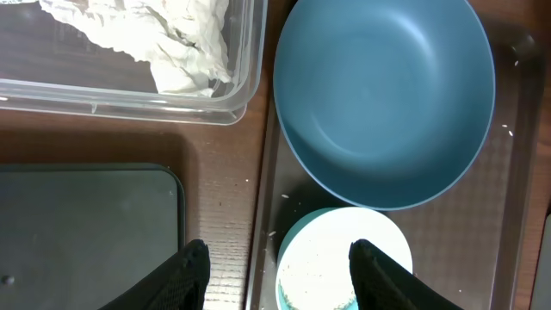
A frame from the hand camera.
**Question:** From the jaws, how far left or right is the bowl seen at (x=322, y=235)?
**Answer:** 42 millimetres to the right

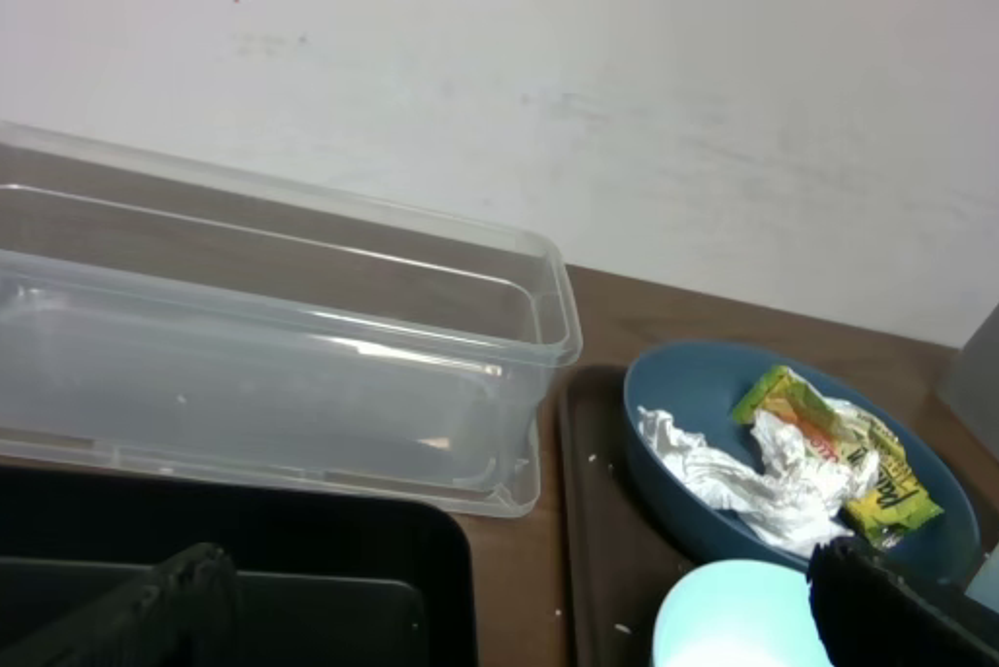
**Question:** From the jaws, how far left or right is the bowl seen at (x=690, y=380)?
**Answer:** 119 millimetres to the right

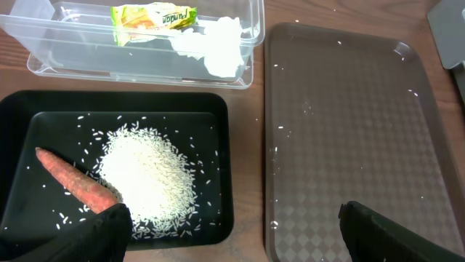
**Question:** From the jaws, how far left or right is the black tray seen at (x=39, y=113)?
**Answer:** 265 millimetres to the left

